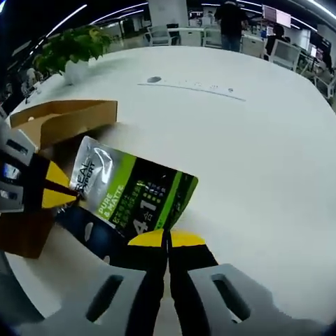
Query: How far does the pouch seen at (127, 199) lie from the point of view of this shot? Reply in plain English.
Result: Its depth is about 146mm.
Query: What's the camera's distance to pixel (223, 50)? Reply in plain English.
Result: Depth: 582mm.
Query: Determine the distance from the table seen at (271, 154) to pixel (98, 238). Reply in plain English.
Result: ~267mm
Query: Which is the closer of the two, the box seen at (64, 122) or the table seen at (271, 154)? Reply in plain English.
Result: I'd say the box.
